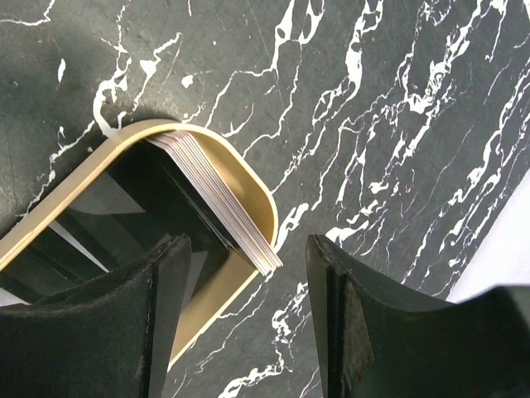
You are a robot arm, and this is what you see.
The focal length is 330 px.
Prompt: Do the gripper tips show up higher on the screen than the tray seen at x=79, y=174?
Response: No.

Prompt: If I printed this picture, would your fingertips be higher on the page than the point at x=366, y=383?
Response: Yes.

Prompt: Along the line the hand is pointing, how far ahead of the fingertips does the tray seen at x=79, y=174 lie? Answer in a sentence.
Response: Ignoring sideways offset, the tray seen at x=79, y=174 is ahead of the fingertips along the approach axis by 0.7in.

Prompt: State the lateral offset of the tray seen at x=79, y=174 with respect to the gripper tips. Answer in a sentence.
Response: Measured left/right from the fingertips, the tray seen at x=79, y=174 sits 2.9in to the left.

